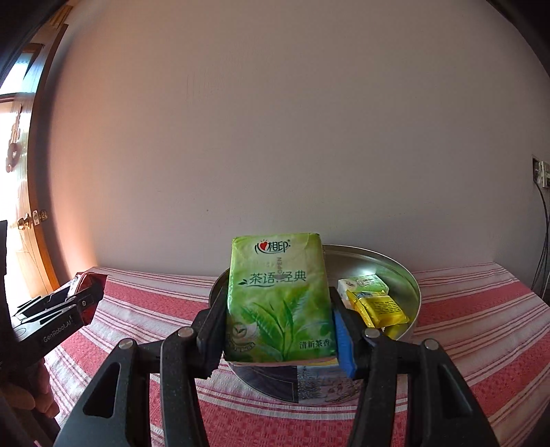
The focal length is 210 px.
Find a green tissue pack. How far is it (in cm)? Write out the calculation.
Position in the image: (280, 299)
Edge pixels: (227, 298), (329, 298)
Size in the image = 329 − 227 = 102 px
Real size ≈ 4.7 cm
Depth = focal length × real size ÷ size in the image = 210 × 4.7 ÷ 102 = 9.7 cm
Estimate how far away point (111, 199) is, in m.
0.416
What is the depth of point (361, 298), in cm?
21.9
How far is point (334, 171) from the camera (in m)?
0.336
